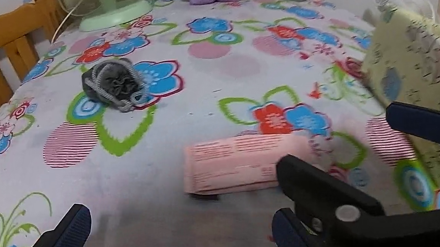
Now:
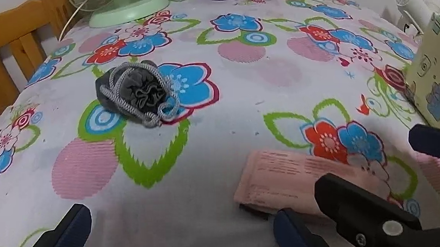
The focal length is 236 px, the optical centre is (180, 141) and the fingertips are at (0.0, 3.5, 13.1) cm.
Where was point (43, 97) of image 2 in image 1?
[37, 91]
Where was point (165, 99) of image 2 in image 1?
[137, 89]
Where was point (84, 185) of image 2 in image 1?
[69, 157]
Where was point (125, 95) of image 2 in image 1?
[105, 86]
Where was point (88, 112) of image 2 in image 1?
[75, 102]
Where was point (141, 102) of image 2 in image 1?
[116, 91]
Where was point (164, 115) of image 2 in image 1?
[136, 101]
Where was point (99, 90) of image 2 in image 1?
[84, 82]
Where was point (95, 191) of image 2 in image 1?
[78, 161]
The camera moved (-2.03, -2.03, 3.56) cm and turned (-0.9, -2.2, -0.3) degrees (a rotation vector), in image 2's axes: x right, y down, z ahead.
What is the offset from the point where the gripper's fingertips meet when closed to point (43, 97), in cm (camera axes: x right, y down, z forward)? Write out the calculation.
Same point in image 1: (37, 91)
Lens distortion: too large to triangulate
Depth ≈ 24.5 cm
Right of the camera ≈ -16.3 cm
Down from the camera ≈ -5.3 cm
From the fingertips = (right, down, depth) - fingertips = (-16.3, -5.3, 24.5) - (0.0, 3.5, 13.1) = (-16.3, -8.8, 11.4) cm
If I closed now, would that point be between the fingertips? no
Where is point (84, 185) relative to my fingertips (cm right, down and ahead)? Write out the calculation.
Same point in image 1: (69, 157)
Lens distortion: noticeable, but triangulation still works here
Without the rotation = (69, 157) rotated by (0.9, 2.2, 0.3) degrees = (80, 152)
Shift in y = 152 - 185 = -33 px
Pixels from centre = 152 - 141 = 11 px
Depth = (focal length * move down - pixels from centre * move ahead) / shift = (236 * (-2.03) - 11 * 3.56) / (-33) = (-479.08 - 39.16) / (-33) = -518.24 / (-33) = 15.7 cm
Right of the camera ≈ -6.8 cm
Down from the camera ≈ 3.2 cm
From the fingertips = (right, down, depth) - fingertips = (-6.8, 3.2, 15.7) - (0.0, 3.5, 13.1) = (-6.8, -0.3, 2.6) cm
If I closed now, would that point be between the fingertips? no
